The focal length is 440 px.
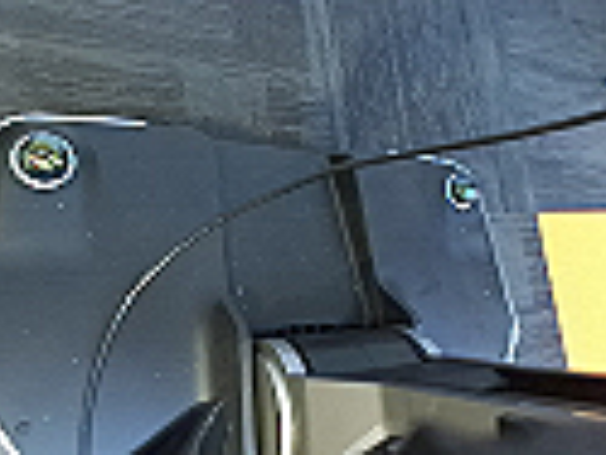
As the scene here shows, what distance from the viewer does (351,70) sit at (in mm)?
977

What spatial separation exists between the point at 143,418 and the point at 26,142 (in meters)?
0.270

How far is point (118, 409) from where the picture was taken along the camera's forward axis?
1.167 feet

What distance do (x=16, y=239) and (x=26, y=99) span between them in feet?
1.244

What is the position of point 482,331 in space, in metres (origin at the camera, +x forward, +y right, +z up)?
(0.593, 0.239, -0.140)

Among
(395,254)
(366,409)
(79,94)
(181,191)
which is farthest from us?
(79,94)

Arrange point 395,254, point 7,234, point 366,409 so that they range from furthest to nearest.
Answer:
point 395,254 → point 7,234 → point 366,409

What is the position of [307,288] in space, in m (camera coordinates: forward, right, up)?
(0.516, 0.005, -0.072)

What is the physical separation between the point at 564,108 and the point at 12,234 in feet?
4.899

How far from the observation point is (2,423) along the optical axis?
315 mm

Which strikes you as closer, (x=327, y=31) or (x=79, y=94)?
(x=79, y=94)

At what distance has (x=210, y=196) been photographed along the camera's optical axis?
1.533ft

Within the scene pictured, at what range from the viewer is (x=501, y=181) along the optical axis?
1.156m

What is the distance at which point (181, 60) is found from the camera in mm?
776

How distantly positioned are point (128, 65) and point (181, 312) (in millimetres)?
509

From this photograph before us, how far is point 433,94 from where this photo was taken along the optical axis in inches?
43.04

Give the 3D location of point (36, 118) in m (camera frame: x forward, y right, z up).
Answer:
(0.406, -0.258, 0.106)

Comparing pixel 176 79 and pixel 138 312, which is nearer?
pixel 138 312

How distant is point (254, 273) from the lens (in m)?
0.490

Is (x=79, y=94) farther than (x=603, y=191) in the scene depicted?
No

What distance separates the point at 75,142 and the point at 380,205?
36.9 centimetres

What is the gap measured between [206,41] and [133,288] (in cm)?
57.9

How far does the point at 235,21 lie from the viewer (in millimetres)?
851
